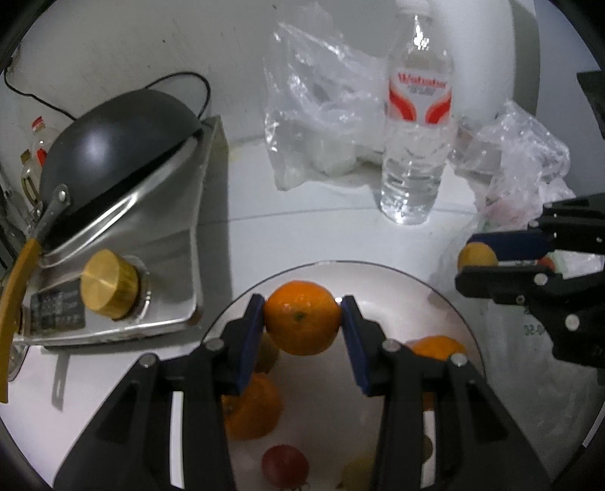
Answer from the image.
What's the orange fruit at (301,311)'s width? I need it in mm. 36
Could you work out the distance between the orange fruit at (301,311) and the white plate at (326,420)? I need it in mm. 77
